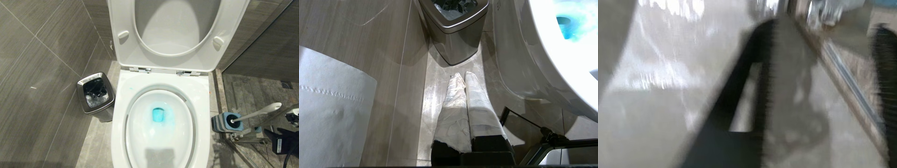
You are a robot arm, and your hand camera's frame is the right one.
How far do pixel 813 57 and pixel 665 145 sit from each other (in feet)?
0.95

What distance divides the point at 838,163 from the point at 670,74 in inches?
13.51

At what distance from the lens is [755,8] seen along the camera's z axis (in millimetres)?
557

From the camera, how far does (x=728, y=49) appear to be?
57.1cm

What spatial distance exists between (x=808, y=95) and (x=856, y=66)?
0.329 feet

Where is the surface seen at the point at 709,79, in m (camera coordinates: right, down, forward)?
(-0.060, -0.009, 0.581)

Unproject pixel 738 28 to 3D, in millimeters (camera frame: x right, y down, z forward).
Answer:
(-14, -91, 563)

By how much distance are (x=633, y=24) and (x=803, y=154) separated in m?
0.36

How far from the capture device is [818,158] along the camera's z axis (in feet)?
2.09

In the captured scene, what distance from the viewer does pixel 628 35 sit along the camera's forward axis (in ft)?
1.81

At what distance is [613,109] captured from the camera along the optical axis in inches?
22.89

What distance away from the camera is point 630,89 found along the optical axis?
57.4cm

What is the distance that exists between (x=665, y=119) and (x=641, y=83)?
7.0 cm

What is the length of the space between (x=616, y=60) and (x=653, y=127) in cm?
12.2

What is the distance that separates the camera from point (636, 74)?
569mm

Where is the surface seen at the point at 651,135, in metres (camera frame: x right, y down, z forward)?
(-0.154, 0.082, 0.598)

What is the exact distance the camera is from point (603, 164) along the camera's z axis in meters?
0.60

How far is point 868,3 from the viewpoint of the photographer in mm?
371
